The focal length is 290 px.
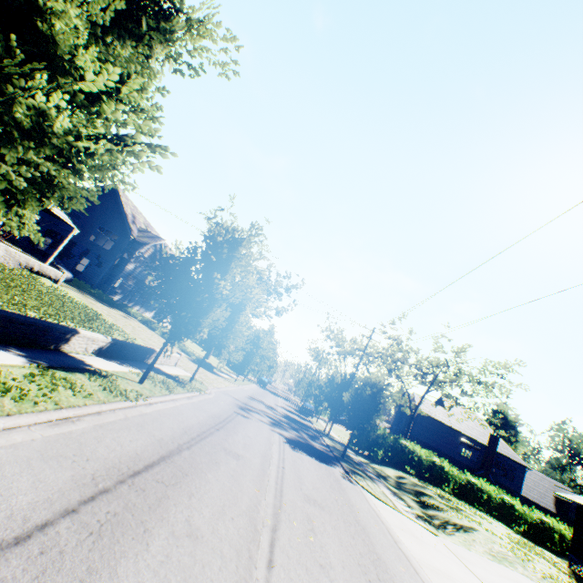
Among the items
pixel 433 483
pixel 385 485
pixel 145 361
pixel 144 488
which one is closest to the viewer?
pixel 144 488

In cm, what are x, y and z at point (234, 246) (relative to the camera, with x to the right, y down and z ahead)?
(-235, -186, 1204)

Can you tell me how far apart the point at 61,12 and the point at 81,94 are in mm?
809

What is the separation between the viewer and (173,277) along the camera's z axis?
1110 centimetres

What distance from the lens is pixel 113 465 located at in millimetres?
5047

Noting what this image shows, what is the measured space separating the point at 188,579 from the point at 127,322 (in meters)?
24.8

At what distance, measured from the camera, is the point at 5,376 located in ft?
18.9

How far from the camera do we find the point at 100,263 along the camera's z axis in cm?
3089

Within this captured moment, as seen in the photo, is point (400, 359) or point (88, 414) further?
point (400, 359)

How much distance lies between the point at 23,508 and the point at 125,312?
30854 mm

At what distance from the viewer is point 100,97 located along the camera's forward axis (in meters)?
3.79

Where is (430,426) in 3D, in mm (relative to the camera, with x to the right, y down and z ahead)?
(18988, 18490, 39844)

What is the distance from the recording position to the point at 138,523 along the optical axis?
403 cm

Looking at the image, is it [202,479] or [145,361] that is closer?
[202,479]

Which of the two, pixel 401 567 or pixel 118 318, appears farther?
pixel 118 318

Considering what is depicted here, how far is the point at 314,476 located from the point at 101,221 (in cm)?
3384

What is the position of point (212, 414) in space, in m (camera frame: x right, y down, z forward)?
(-3.36, 5.27, 12.44)

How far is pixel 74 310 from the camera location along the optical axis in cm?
1738

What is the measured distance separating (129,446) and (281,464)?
6.34 metres

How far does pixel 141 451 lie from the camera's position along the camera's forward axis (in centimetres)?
607

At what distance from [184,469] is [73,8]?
7402 millimetres

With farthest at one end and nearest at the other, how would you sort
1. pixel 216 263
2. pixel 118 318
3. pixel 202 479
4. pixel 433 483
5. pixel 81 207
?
pixel 433 483 > pixel 118 318 > pixel 216 263 > pixel 202 479 > pixel 81 207

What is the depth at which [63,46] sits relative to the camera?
3006 mm
